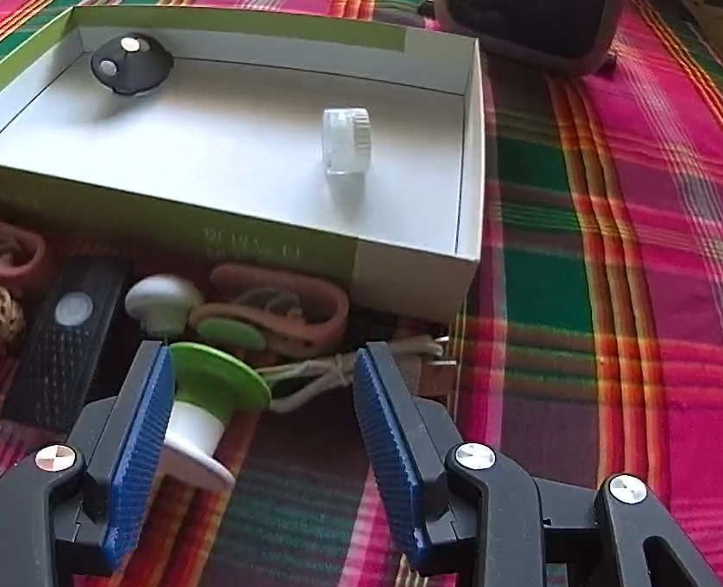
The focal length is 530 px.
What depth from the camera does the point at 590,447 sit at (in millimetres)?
160

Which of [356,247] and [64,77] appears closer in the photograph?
[356,247]

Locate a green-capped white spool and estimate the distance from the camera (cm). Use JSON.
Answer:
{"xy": [212, 403], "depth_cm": 13.5}

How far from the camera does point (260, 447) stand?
153 mm

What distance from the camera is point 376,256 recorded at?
0.524 ft

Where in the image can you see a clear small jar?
(346, 145)

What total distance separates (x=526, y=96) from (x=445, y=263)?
0.559ft

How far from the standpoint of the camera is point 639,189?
0.786 ft

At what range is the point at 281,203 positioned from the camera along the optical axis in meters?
0.209

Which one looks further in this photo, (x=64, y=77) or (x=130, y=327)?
(x=64, y=77)

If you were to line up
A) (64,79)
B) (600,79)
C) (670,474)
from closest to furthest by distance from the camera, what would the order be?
(670,474), (64,79), (600,79)

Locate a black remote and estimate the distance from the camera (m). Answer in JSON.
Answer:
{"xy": [70, 343], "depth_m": 0.140}

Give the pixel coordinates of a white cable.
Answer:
(324,377)

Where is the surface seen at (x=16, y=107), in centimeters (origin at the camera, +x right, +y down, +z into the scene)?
(-18.4, -9.8, 22.9)

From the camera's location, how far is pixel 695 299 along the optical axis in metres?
0.200

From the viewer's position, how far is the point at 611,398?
17.1 cm

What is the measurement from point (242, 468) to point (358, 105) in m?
0.182

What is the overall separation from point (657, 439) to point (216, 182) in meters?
0.201

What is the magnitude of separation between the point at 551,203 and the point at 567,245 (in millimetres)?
25

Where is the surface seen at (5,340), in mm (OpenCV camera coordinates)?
(-114, 19, 144)

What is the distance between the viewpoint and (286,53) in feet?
0.854
